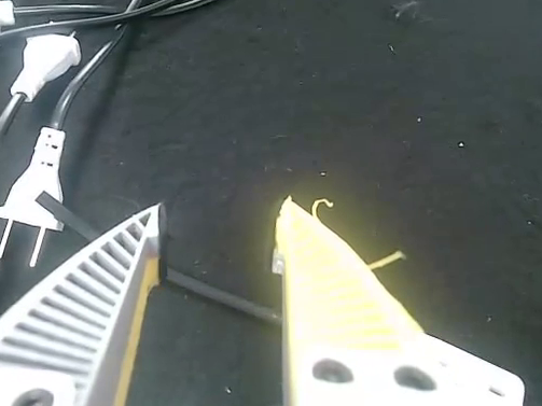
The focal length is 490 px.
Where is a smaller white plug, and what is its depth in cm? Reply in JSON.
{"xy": [44, 63], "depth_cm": 21.3}
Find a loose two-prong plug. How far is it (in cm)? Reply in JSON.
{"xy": [32, 203], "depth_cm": 18.2}
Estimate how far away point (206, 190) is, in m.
0.210
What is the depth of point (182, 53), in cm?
24.4
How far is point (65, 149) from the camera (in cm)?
21.1
